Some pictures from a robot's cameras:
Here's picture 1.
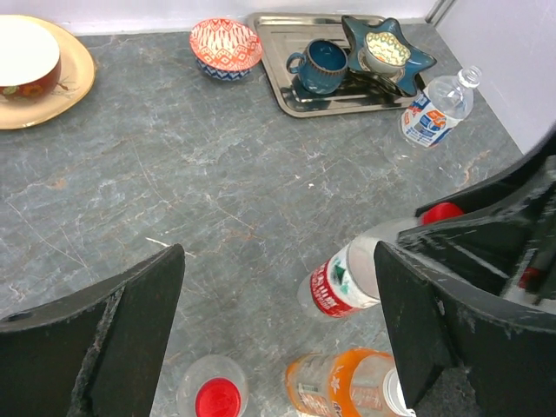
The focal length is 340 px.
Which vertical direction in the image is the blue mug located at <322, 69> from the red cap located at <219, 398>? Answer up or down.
up
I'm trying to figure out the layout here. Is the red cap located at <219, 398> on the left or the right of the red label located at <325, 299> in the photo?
left
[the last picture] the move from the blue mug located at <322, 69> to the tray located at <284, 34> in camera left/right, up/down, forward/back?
left: 6 cm, up: 12 cm and forward: 11 cm
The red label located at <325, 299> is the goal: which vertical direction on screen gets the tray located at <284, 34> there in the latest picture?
down
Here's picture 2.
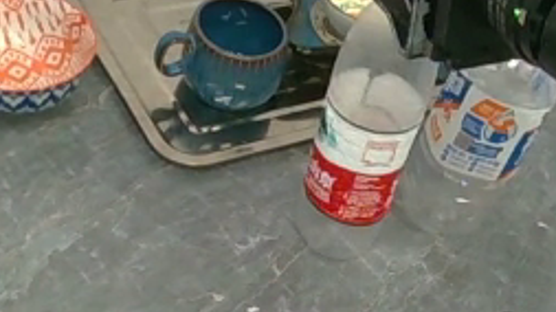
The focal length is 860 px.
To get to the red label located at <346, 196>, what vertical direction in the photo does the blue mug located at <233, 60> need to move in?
down
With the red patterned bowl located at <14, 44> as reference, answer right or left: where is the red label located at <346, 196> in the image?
right
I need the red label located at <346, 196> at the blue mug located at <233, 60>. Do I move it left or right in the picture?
left
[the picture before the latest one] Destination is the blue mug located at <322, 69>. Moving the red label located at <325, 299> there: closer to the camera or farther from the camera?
farther
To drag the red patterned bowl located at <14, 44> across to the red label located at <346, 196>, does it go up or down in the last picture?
down
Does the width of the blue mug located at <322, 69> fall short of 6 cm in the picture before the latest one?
nope
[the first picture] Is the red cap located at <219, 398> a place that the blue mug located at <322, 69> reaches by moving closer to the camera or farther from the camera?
closer
